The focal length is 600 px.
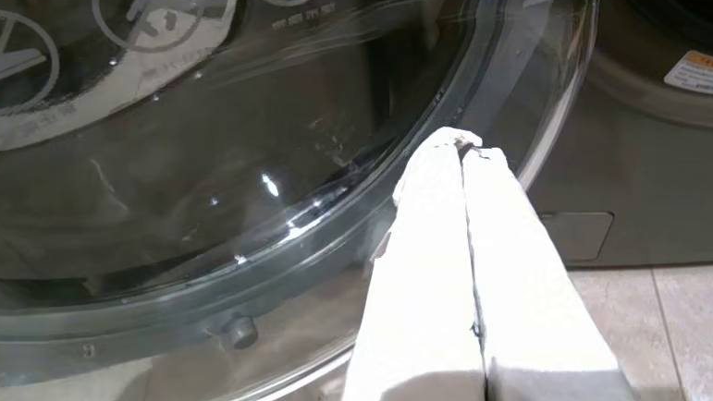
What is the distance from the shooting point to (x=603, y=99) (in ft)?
1.819

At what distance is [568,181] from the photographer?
0.656 meters

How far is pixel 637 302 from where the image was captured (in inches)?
30.75

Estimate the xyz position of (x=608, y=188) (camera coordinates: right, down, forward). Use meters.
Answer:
(0.286, -0.014, 0.659)

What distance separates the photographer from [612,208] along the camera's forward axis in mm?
687

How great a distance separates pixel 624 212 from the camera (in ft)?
2.270

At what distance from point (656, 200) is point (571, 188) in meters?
0.106

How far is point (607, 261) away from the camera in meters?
0.779

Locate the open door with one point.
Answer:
[183,131]

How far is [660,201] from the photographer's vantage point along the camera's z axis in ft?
2.210

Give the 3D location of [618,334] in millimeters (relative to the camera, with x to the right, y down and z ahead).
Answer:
(340, 174, 756)

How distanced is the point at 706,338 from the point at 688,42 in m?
0.409

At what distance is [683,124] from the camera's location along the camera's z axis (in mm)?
573
